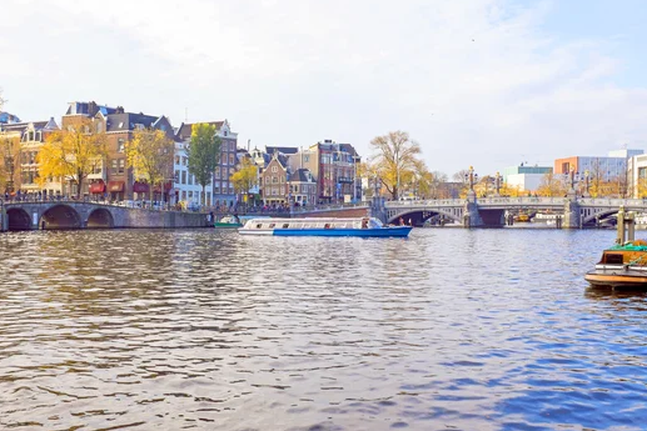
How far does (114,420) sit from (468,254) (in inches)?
1542

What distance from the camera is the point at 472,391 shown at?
12.0 metres

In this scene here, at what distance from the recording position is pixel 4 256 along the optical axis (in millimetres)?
39047

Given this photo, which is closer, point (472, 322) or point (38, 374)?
point (38, 374)

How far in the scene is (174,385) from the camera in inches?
479

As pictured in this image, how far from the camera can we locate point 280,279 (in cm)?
3006

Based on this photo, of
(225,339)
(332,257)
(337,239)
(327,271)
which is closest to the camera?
(225,339)

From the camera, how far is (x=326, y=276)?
103 ft

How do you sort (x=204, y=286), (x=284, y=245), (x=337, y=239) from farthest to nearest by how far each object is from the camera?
(x=337, y=239)
(x=284, y=245)
(x=204, y=286)

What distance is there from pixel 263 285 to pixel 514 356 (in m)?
14.3

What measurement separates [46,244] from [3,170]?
91.0ft

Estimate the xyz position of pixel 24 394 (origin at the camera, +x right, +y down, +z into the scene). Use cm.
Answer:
(-497, 297, 1150)

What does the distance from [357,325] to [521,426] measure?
8.37 m

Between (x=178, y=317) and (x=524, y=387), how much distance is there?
1020cm

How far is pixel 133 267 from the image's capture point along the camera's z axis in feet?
111

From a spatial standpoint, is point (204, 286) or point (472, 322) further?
point (204, 286)

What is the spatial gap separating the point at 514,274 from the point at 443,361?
798 inches

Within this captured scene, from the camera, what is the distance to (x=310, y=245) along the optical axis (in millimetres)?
56936

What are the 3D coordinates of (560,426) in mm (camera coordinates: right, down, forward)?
(3484, 3117, 10314)

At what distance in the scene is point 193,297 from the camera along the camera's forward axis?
23450 mm

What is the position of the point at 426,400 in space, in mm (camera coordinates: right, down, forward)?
(1692, 3056, 11517)

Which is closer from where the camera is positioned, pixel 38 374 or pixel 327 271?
pixel 38 374

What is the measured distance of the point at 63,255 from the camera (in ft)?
134
